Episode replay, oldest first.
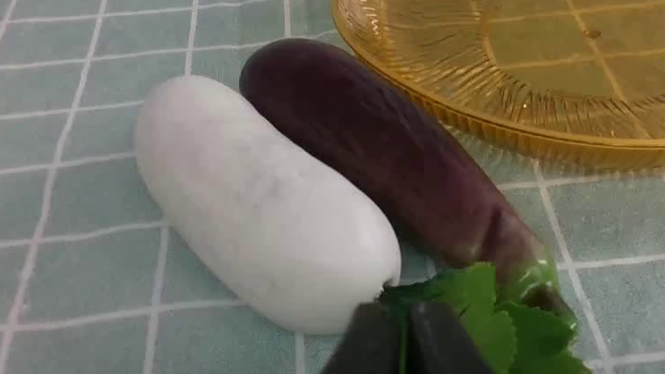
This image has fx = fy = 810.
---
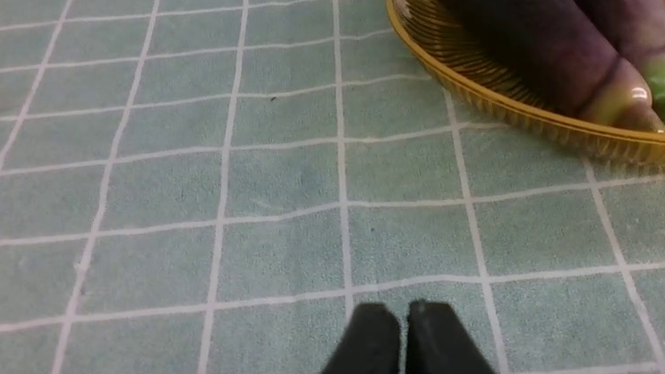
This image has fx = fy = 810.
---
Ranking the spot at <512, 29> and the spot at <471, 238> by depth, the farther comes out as the spot at <512, 29>.
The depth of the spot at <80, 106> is 37.1 cm.
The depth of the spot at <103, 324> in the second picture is 27.9 cm.
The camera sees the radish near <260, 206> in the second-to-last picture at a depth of 23.8 cm.
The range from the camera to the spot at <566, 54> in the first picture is 36.5 cm.
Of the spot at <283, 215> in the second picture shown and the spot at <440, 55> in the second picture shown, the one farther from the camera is the spot at <440, 55> in the second picture shown.
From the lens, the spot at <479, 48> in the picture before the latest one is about 37.3 cm away.
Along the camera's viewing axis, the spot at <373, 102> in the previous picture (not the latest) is 28.5 cm out.
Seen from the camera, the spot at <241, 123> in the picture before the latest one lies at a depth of 26.5 cm.
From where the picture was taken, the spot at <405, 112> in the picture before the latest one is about 28.3 cm away.
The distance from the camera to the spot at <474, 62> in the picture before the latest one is 36.5 cm.
